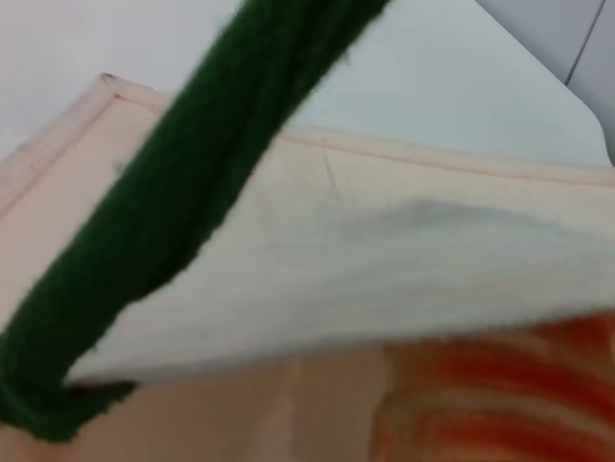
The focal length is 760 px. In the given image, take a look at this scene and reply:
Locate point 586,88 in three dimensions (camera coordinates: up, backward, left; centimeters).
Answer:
(8.7, -46.1, -17.0)

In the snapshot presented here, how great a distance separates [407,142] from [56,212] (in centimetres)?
18.3

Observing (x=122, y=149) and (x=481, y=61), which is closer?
(x=122, y=149)

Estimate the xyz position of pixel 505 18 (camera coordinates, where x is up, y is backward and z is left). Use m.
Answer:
(0.144, -0.515, -0.134)

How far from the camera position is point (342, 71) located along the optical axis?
452 millimetres

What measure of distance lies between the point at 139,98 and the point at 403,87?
0.499 feet

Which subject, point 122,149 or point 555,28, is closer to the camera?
point 122,149

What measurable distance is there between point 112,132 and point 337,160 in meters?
0.12

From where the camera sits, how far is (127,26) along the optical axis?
0.46 meters

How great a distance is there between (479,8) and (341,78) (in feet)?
0.46

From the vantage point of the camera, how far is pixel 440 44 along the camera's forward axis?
48.5 centimetres

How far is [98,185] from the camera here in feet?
1.20

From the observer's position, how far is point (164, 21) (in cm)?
46.8

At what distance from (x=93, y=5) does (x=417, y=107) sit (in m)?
0.21

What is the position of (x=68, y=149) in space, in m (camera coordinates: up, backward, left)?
(0.040, -0.379, 0.118)

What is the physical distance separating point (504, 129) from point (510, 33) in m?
0.12

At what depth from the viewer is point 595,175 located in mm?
402

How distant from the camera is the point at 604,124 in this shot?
455mm

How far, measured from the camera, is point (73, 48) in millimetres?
439

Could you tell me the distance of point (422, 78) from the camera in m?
0.46
